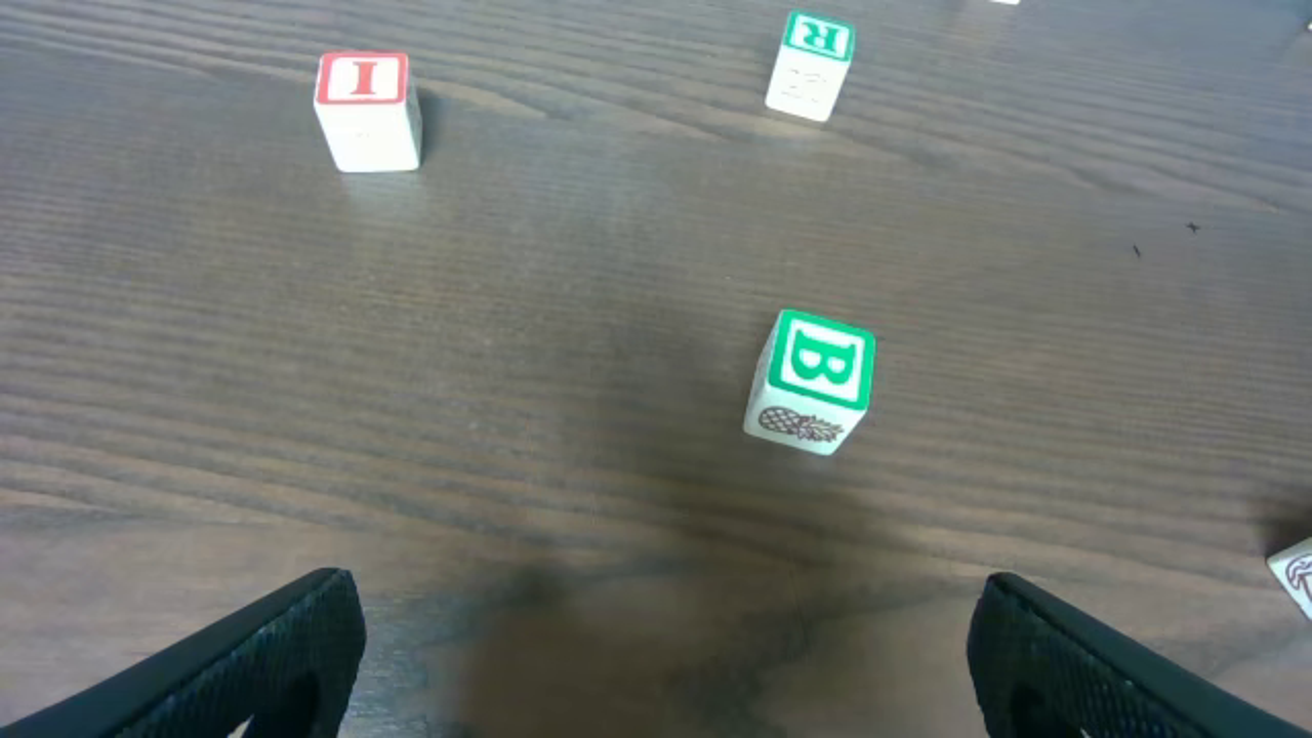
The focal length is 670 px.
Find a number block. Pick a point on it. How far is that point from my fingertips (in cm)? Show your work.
Where the fingertips would meet: pixel (654, 605), depth ≈ 9.5 cm
Number block: pixel (816, 48), depth ≈ 27.7 cm
Forward = object depth - fingertip depth = 27.7 - 9.5 = 18.2 cm
Right of the fingertips ≈ 6.6 cm
Down from the fingertips ≈ -16.8 cm
Total distance = √(forward² + right² + down²) = √(18.2² + 6.6² + (-16.8)²) = 25.6 cm
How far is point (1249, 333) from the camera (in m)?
0.26
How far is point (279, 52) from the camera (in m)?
0.28
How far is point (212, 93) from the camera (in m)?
0.27
